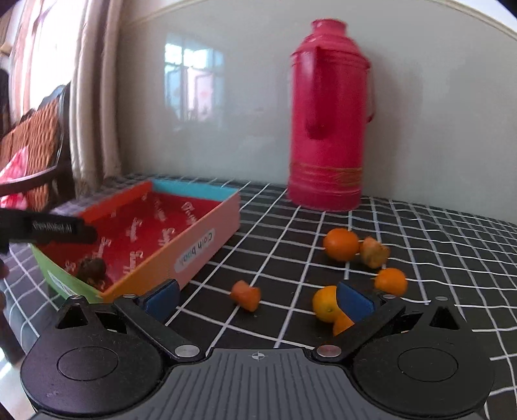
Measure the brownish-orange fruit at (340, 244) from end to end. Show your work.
Actual size ≈ 3.7 cm
Edge pixels: (334, 259), (348, 230)
Size in pixels = sqrt((348 - 334)^2 + (259 - 230)^2) = 32 px
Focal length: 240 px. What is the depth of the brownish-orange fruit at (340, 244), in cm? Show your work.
Distance from the camera = focal length * actual size / size in pixels = 240 * 3.7 / 32 = 27.8 cm
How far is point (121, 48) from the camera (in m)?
0.553
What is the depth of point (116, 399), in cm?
3.4
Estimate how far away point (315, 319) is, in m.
0.193
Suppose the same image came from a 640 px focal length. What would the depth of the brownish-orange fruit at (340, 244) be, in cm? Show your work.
Distance from the camera = focal length * actual size / size in pixels = 640 * 3.7 / 32 = 74.0 cm
